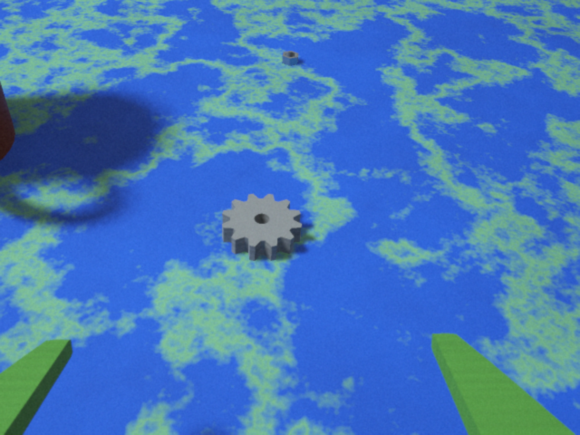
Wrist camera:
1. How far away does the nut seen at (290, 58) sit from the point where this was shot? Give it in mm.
357 mm.
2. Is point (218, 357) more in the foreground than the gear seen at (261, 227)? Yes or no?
Yes.
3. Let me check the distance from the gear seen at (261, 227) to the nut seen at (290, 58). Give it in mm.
159 mm.
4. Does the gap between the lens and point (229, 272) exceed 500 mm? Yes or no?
No.
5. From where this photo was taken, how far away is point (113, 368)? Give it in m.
0.192 m.
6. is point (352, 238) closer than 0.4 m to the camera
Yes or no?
Yes.
